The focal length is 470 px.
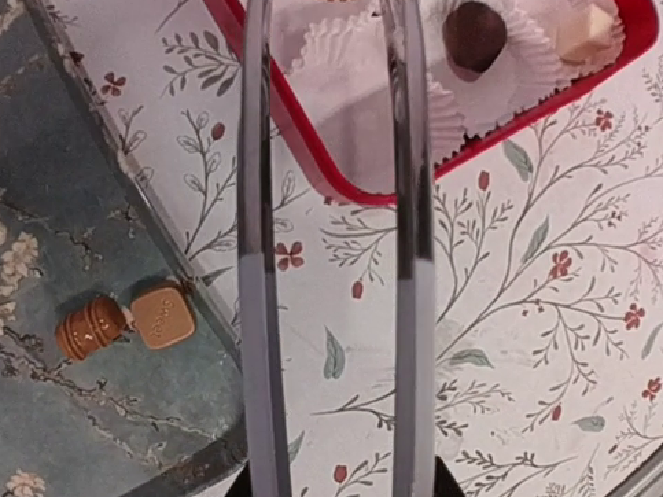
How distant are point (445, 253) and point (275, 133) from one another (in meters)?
0.099

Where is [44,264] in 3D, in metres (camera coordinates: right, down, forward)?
(-0.132, 0.008, 0.188)

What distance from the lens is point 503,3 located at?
7.54 inches

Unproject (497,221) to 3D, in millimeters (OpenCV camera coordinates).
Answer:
(84, -13, 226)

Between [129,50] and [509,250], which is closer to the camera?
[129,50]

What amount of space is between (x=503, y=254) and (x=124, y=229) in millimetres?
183

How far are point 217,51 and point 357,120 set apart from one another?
0.235ft

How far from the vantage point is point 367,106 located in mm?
202

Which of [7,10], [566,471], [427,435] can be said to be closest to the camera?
[427,435]

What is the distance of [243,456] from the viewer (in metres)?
0.199

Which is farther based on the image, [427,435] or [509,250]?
[509,250]

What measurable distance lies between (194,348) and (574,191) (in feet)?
0.693

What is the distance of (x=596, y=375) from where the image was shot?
0.814 ft

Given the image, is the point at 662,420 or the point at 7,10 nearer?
the point at 7,10

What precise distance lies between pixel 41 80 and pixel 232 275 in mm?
130

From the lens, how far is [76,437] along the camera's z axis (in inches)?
7.82

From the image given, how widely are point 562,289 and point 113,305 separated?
0.228 metres

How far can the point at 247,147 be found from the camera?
7.0cm

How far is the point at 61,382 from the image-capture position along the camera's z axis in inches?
7.66

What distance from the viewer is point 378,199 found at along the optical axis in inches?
6.19

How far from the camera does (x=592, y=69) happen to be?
0.196 meters

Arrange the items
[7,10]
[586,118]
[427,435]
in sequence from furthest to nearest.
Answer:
[586,118] → [7,10] → [427,435]

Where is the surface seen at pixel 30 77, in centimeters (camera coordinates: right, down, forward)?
(-14.1, -7.9, 17.8)
